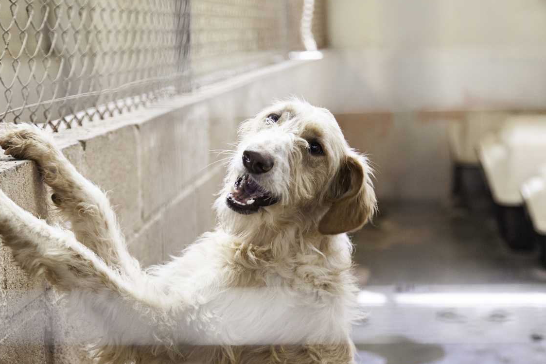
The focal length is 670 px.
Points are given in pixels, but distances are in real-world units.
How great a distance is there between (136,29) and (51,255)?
2.26 m

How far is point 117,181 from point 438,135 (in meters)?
1.71

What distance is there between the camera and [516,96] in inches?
55.7

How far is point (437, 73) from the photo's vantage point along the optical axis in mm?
1590

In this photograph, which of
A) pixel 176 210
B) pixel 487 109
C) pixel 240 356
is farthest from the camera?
pixel 176 210

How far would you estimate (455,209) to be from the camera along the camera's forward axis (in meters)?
7.24

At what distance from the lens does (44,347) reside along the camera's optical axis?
1882mm

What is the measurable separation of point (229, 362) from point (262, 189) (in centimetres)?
52

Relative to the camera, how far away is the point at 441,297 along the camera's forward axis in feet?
15.0

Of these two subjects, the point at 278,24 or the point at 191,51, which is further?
the point at 278,24

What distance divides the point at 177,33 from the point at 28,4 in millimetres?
1814

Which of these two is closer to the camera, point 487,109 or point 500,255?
point 487,109

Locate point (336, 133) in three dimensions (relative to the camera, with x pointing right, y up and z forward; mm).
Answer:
(206, 157, 2177)

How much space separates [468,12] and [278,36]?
6.03 m

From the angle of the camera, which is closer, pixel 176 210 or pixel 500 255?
pixel 176 210

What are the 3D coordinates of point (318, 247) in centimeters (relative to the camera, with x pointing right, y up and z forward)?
(14, -20, 207)

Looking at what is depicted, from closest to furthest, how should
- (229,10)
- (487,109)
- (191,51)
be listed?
(487,109)
(191,51)
(229,10)

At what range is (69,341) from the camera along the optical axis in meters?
2.06

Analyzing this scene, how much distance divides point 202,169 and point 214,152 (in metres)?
0.49

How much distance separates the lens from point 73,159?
207cm

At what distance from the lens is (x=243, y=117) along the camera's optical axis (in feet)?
15.3

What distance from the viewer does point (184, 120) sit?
141 inches

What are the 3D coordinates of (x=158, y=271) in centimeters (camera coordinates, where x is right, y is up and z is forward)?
(-38, -30, 219)
